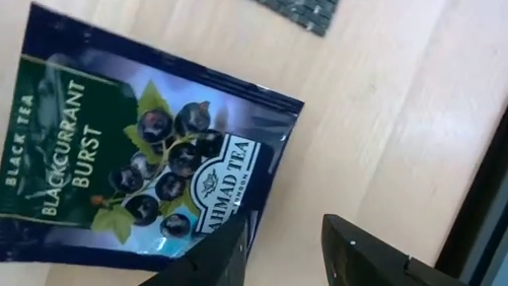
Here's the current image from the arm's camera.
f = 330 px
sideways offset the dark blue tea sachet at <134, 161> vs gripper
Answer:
My estimate is 4.1 cm left.
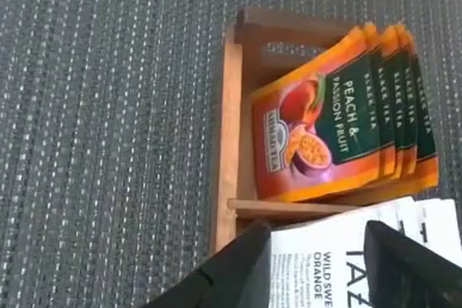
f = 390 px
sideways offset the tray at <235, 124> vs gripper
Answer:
My estimate is 2.9 cm left.
